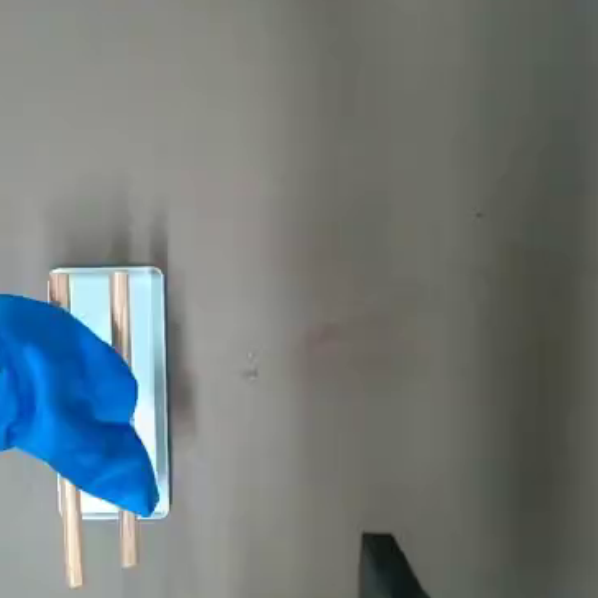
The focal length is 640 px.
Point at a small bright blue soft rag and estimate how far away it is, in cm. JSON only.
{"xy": [59, 400], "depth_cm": 42.5}
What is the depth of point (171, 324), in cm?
59.7
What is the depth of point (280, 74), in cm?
56.8
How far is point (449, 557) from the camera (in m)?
0.626
